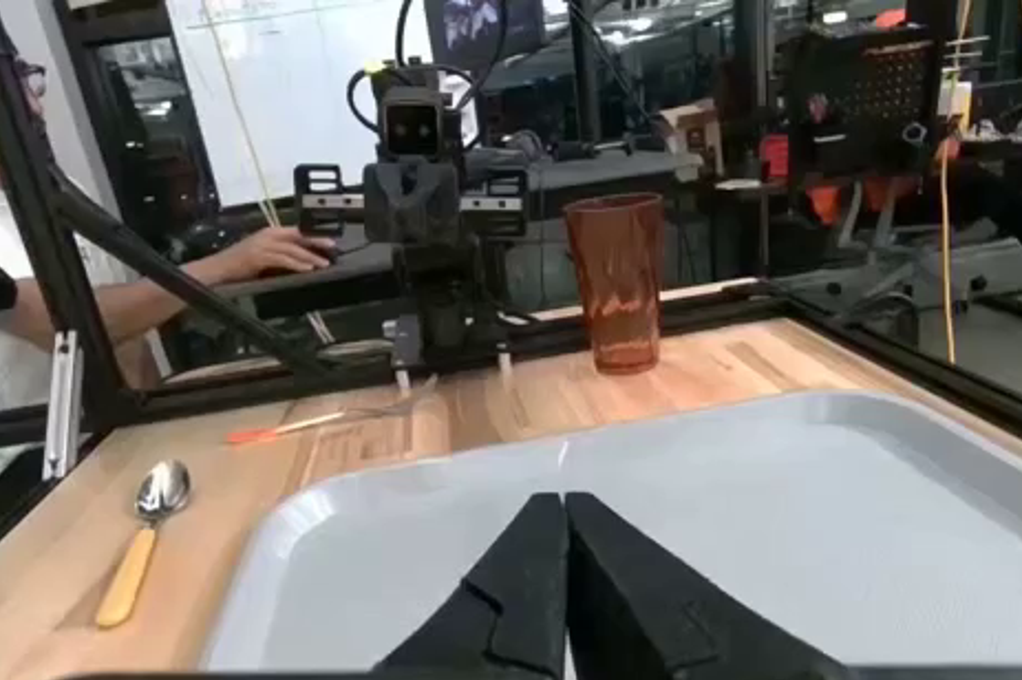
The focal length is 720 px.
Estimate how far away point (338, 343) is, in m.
0.86
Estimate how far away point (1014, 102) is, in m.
2.51
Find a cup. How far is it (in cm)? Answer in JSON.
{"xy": [616, 221], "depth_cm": 63.2}
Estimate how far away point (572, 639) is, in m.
0.09
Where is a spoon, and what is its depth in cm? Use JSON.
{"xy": [166, 486], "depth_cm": 54.6}
